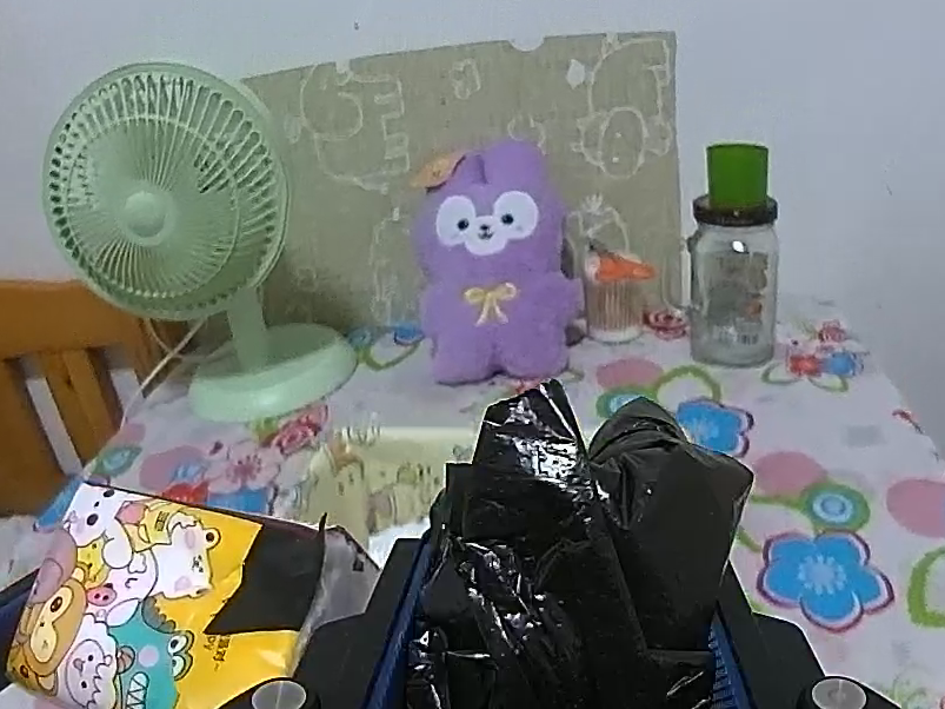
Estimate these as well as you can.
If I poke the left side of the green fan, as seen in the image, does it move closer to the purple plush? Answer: yes
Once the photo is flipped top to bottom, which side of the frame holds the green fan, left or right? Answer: left
